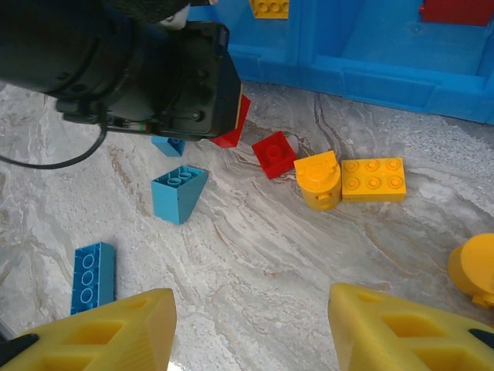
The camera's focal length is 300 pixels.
<question>width of the yellow cylinder? A rough figure will do.</question>
<answer>3 cm.</answer>
<question>For a 6.3 cm opening, is the red brick at (x=274, y=153) narrow enough? (yes/no)</question>
<answer>Yes.</answer>
<question>Which object has the greater depth, the yellow cylinder or the red brick at (x=274, y=153)?</question>
<answer>The red brick.</answer>
<question>Need the closer of the long blue brick at (x=93, y=277) and the yellow plate to the camera.</question>
<answer>The yellow plate.</answer>
<question>How wide is the blue sloped brick at (x=179, y=194), for grasping purposes? A rough figure will do.</question>
<answer>5 cm.</answer>
<question>I'd like the distance from the camera to the blue sloped brick at (x=179, y=194). A rough figure will do.</question>
<answer>28 cm.</answer>
